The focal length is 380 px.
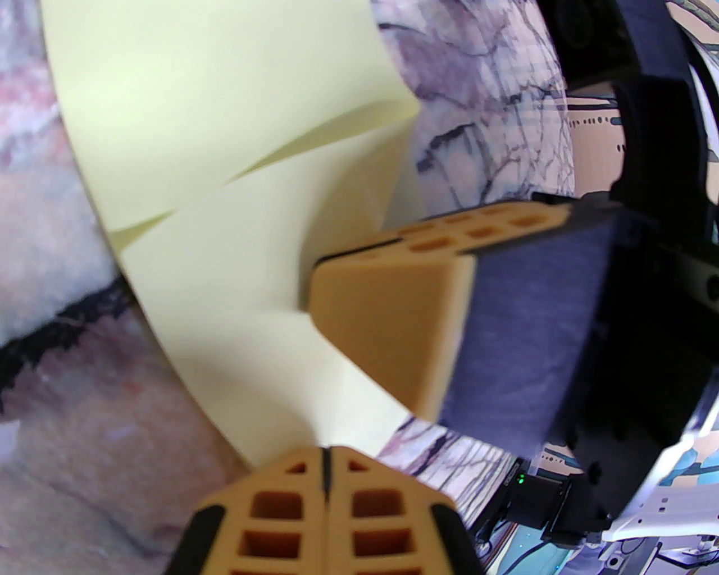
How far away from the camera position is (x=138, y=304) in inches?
2.51

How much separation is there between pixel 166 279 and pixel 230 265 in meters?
0.015

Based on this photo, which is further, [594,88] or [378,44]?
[378,44]

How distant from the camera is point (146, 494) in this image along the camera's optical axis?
2.57 inches

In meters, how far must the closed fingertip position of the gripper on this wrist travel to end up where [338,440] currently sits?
0.020

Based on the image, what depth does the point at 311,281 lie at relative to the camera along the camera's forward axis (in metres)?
0.089

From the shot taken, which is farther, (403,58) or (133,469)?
(403,58)

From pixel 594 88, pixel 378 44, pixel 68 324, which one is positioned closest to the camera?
pixel 68 324

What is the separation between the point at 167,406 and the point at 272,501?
30 mm

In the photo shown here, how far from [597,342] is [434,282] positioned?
0.046 meters

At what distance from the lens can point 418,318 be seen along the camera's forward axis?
0.068m

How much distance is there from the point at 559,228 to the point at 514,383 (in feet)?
0.107

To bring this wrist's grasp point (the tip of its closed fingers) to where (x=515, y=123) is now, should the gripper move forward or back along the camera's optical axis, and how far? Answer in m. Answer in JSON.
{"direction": "forward", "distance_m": 0.117}

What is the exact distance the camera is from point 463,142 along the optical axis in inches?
5.88

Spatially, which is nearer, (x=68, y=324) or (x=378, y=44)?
(x=68, y=324)

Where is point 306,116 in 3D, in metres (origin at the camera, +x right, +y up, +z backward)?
(-0.005, 0.040, -0.087)

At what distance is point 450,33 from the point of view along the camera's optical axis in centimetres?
13.9

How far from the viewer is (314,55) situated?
3.38 inches

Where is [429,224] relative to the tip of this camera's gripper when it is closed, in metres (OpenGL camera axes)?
(0.033, 0.059, -0.005)

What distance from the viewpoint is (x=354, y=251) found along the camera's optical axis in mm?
90

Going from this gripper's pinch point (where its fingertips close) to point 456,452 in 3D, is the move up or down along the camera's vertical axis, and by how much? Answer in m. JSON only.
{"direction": "down", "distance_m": 0.056}

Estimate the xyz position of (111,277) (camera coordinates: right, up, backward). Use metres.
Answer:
(-0.038, 0.000, -0.059)

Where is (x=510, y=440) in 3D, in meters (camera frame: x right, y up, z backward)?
(0.042, -0.037, -0.071)

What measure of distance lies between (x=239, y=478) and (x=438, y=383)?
0.056 metres

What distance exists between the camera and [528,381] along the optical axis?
6.7 cm

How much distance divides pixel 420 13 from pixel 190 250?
0.431 feet

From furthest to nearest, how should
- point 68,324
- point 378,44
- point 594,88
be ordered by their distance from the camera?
point 378,44
point 594,88
point 68,324
